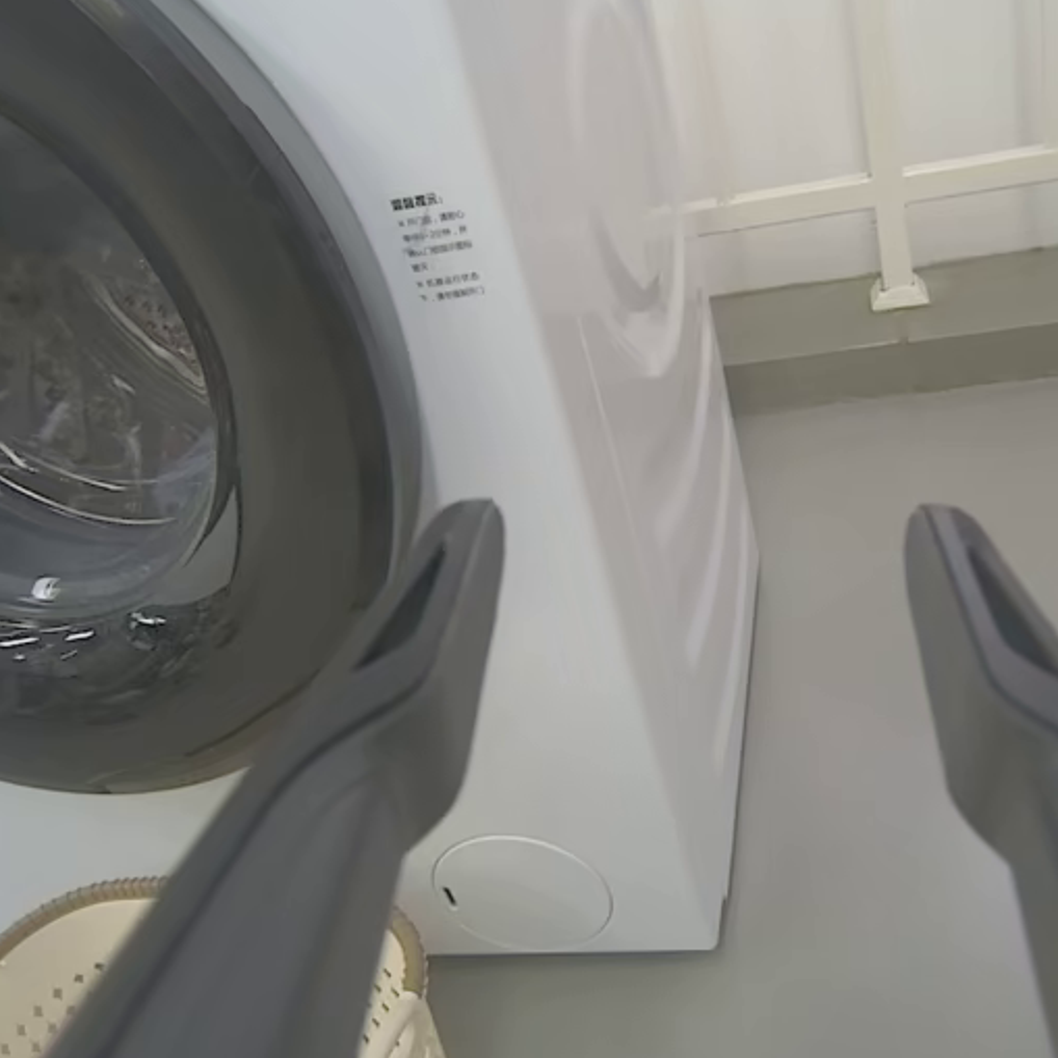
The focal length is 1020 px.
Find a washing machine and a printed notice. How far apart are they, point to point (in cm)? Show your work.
Washing machine: pixel (15, 142), depth ~ 44.0 cm
Printed notice: pixel (439, 240), depth ~ 42.6 cm
Difference in the image plane ~ 19.5 cm
Depth difference = 44.0 - 42.6 = 1.4 cm
Straight-line distance = sqrt(difference in the image plane**2 + depth difference**2) = sqrt(19.5**2 + 1.4**2) = 19.6 cm
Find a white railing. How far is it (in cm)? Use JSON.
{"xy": [847, 194], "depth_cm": 131.9}
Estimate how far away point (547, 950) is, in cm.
64.8
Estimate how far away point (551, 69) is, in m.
0.485
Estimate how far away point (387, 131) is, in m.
0.408
